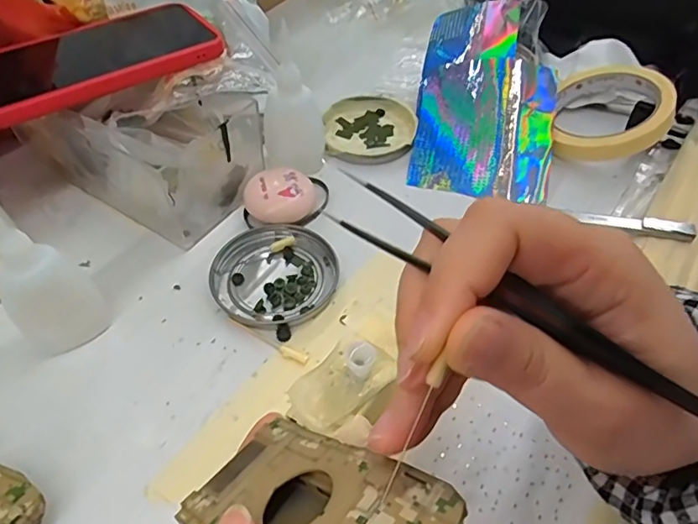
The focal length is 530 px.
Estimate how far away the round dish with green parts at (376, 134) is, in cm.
44.0
